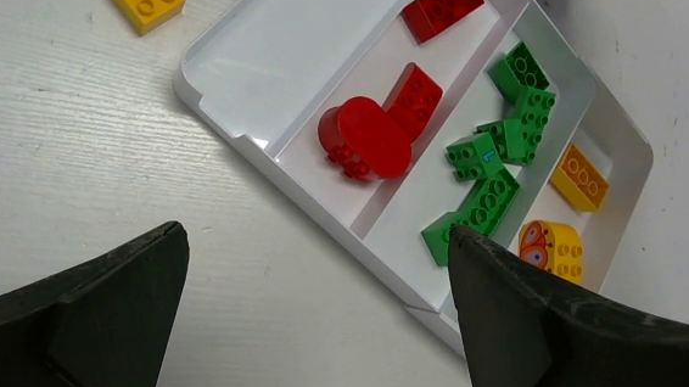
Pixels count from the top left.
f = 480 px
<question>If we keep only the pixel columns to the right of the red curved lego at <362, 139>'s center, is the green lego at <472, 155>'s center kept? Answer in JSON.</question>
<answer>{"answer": "yes"}</answer>
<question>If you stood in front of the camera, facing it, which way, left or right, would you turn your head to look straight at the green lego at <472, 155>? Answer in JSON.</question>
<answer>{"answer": "left"}</answer>
